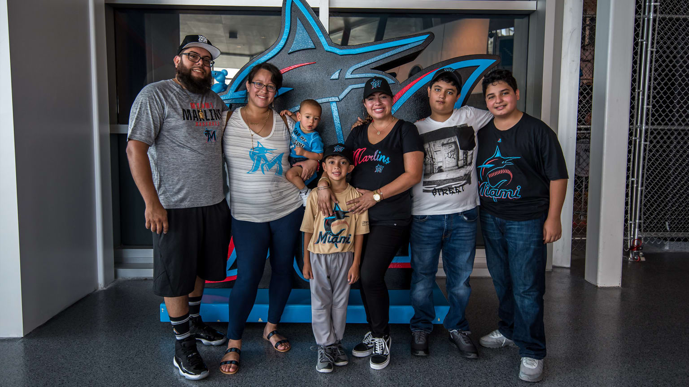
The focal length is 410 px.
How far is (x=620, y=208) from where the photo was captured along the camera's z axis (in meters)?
3.65

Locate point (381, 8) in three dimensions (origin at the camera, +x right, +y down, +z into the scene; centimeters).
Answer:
(34, -170, 373)

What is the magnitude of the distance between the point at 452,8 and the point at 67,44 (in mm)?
3250

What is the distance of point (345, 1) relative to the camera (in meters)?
3.69

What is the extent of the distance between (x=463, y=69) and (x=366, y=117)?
91cm

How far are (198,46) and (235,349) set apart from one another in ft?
5.66

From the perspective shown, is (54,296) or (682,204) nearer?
(54,296)

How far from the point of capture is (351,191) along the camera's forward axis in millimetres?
2311

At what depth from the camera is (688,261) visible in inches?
178

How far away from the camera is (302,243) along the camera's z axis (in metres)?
3.35

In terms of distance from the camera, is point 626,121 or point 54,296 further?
point 626,121

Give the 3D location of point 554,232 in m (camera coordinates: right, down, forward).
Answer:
(1.10, 0.21, 2.14)

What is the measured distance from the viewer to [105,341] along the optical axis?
2.61 metres

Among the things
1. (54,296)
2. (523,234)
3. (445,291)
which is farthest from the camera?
(445,291)

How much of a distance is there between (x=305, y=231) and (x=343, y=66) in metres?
1.55

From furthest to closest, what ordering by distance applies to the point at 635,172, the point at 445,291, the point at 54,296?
the point at 635,172 > the point at 445,291 > the point at 54,296

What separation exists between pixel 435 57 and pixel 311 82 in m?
1.33

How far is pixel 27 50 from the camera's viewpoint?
2686mm

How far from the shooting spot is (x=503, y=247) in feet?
7.67

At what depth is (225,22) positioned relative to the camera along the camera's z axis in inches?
150

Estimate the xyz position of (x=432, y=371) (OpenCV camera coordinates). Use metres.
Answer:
(0.49, 1.00, 2.29)

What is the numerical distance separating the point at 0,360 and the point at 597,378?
338 centimetres

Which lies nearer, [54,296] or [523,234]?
[523,234]
